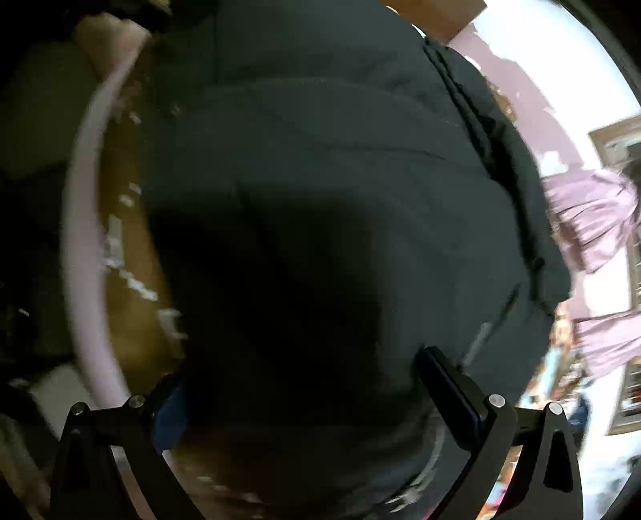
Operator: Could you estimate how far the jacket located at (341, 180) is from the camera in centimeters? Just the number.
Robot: 11.2
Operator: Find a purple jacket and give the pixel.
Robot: not in this picture
